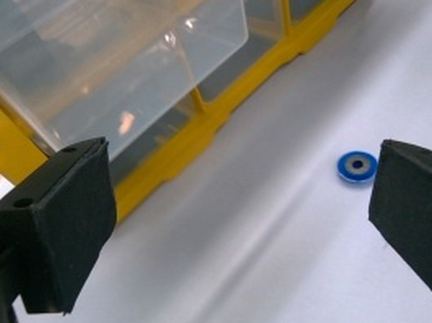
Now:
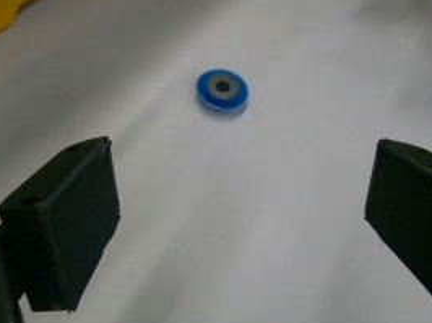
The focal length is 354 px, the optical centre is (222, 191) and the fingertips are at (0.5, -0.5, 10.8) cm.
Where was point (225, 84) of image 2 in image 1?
[359, 162]
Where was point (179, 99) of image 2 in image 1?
[324, 177]
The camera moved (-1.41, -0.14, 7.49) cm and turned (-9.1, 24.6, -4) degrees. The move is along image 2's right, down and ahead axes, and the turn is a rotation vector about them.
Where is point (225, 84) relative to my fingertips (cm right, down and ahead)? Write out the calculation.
Match in image 1: (359, 162)
Lens distortion: small
Without the rotation = (359, 162) rotated by (9.1, -24.6, 4) degrees = (205, 111)
Disparity in y = 111 - 84 = 27 px
Pixels from centre = 111 - 191 = -80 px
Depth = (focal length * move down - pixels from centre * move ahead) / disparity = (354 * (-0.14) - (-80) * 7.49) / 27 = (-49.56 - (-599.2)) / 27 = 549.64 / 27 = 20.4 cm
Right of the camera = (x - centre x) * depth / focal length = (225 - 222) * 20.4 / 354 = 0.2 cm
Down from the camera = (y - centre y) * depth / focal length = (84 - 191) * 20.4 / 354 = -6.2 cm
From the fingertips = (right, down, depth) - fingertips = (0.2, -6.2, 20.4) - (0.5, -0.5, 10.8) = (-0.3, -5.7, 9.6) cm
Would closing now pinch that exact spot? no
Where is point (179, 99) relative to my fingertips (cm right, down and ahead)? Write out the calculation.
Match in image 1: (324, 177)
Lens distortion: small
Without the rotation = (324, 177) rotated by (9.1, -24.6, 4) degrees = (172, 122)
Disparity in y = 122 - 99 = 23 px
Pixels from centre = 122 - 191 = -69 px
Depth = (focal length * move down - pixels from centre * move ahead) / disparity = (354 * (-0.14) - (-69) * 7.49) / 23 = (-49.56 - (-516.81)) / 23 = 467.25 / 23 = 20.3 cm
Right of the camera = (x - centre x) * depth / focal length = (179 - 222) * 20.3 / 354 = -2.5 cm
Down from the camera = (y - centre y) * depth / focal length = (99 - 191) * 20.3 / 354 = -5.3 cm
From the fingertips = (right, down, depth) - fingertips = (-2.5, -5.3, 20.3) - (0.5, -0.5, 10.8) = (-3.0, -4.8, 9.5) cm
Would closing now pinch that exact spot? no
